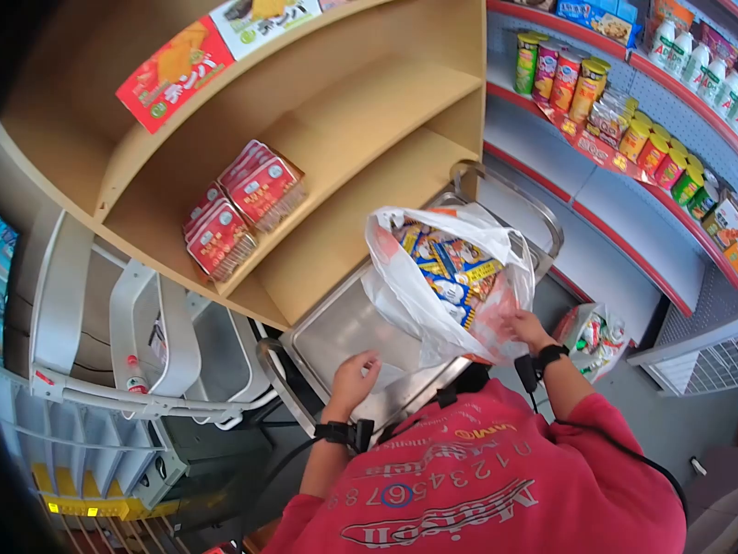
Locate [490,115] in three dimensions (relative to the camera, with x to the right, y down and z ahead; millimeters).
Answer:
(553, -772, 1097)

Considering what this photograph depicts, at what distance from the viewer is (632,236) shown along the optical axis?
0.77m

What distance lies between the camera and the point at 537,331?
1.511ft

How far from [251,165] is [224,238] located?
178mm

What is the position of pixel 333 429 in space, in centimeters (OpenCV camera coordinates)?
(-6.1, 24.1, 40.3)

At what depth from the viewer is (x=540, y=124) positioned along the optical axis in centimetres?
94.9

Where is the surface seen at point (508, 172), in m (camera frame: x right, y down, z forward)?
(0.657, -0.504, 1.176)

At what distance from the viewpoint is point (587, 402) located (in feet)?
0.88

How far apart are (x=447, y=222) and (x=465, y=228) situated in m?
0.04

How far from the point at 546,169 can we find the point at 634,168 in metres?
0.41

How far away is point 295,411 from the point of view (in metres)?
0.56

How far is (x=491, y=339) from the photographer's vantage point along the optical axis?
61.8 centimetres

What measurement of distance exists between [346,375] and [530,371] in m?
0.32

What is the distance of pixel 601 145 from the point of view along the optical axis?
21.45 inches

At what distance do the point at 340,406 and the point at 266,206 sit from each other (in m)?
0.39

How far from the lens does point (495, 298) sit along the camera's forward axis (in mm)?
654

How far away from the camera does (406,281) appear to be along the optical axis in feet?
2.01
